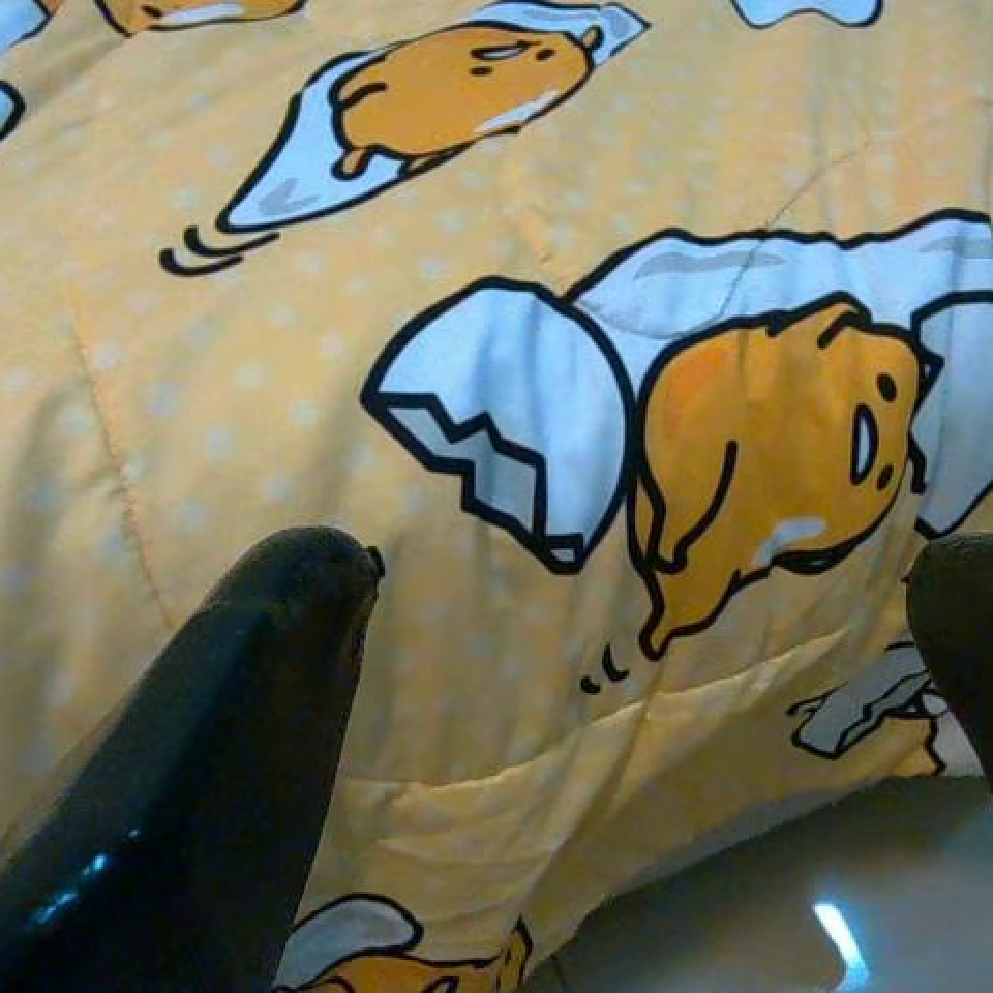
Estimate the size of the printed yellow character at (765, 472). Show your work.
True size ≈ 11.4 cm
Opposite edges: (698, 342), (817, 572)
Size in the image = √((817 - 698)² + (572 - 342)²) = 259 px
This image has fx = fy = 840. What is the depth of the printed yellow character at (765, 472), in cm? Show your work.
Distance from the camera = focal length × true size / size in the image = 840 × 11.4 / 259 = 37.0 cm
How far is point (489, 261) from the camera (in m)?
0.337
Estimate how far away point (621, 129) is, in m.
0.397
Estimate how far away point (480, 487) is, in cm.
31.1
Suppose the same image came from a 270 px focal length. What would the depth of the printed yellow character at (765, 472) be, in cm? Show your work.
Distance from the camera = focal length × true size / size in the image = 270 × 11.4 / 259 = 11.9 cm
